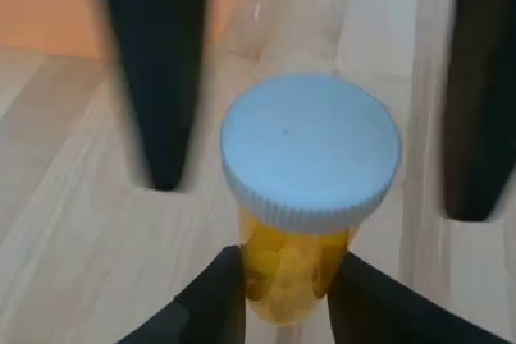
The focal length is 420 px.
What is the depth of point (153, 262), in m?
0.19
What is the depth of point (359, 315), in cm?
8.0
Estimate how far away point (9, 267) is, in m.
0.19
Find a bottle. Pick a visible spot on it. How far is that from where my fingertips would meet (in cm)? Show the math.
Where the fingertips would meet: at (288, 268), depth ≈ 11.0 cm
Bottle: at (311, 140), depth ≈ 6.2 cm
Ahead = object depth - fingertip depth = 6.2 - 11.0 = -4.8 cm
Right of the fingertips ≈ -0.1 cm
Down from the fingertips ≈ -2.7 cm
Total distance = sqrt(ahead^2 + right^2 + down^2) = sqrt((-4.8)^2 + (-0.1)^2 + (-2.7)^2) = 5.5 cm
